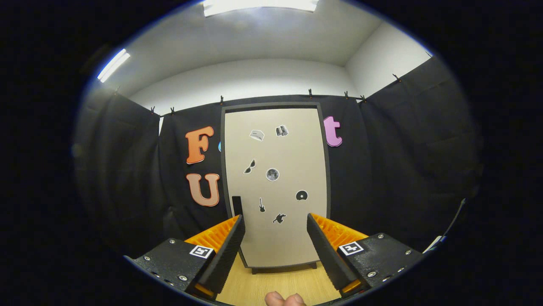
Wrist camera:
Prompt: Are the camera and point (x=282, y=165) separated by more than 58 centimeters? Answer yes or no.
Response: no

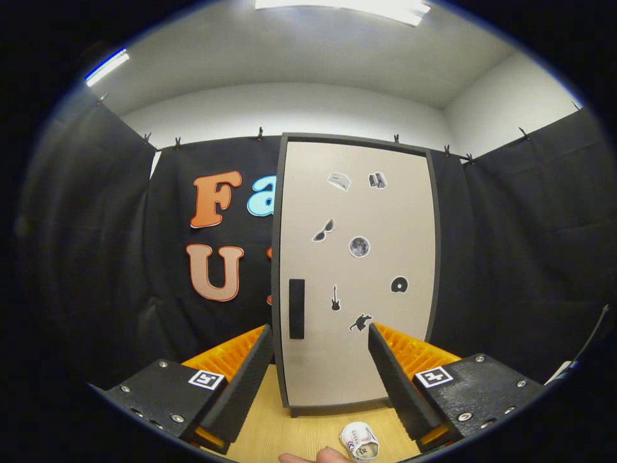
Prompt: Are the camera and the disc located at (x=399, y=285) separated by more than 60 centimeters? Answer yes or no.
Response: no

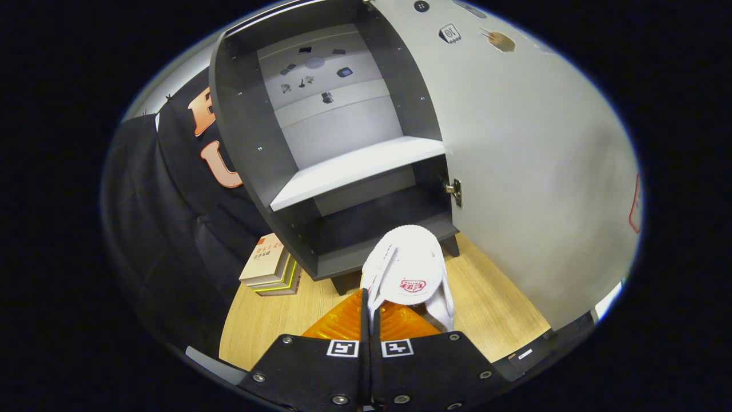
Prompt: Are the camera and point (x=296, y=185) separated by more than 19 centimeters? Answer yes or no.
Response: yes

